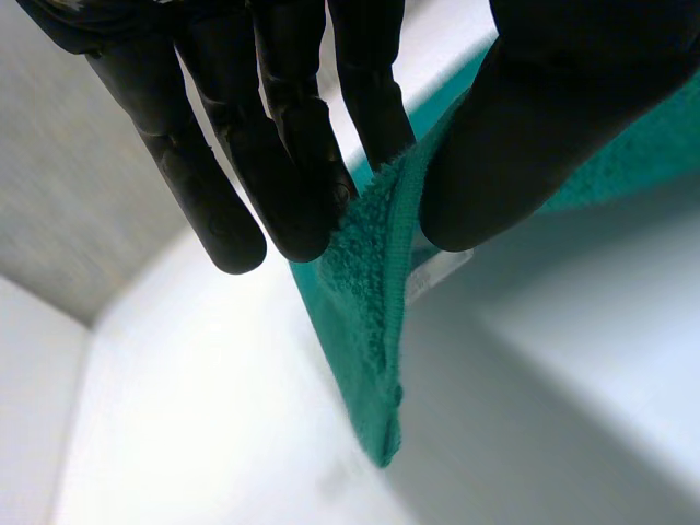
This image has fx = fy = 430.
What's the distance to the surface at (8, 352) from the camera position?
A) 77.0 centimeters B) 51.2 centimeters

B

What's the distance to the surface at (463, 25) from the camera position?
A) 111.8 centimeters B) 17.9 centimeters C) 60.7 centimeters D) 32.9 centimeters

C

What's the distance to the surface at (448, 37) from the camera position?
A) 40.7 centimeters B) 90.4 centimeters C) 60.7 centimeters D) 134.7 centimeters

C

